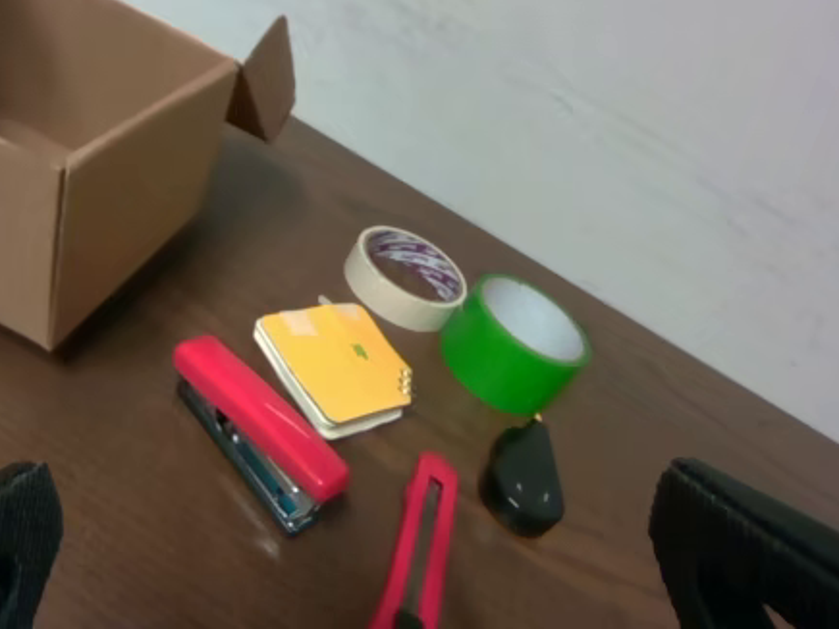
Determine whether the tape roll near column 531, row 359 is wider than 20 centimetres.
Answer: no
how far the small brown cardboard box near column 72, row 105 from the tape roll near column 531, row 359
Answer in cm. Leave out the unit.
Answer: 31.8
Depth of the small brown cardboard box near column 72, row 105 from the viewer? Answer in cm. Leave out the unit.
Answer: 37.4
Work out how far the tape roll near column 531, row 359 is from the camera's viewpoint. Answer in cm. Leave out the unit.
Answer: 38.4
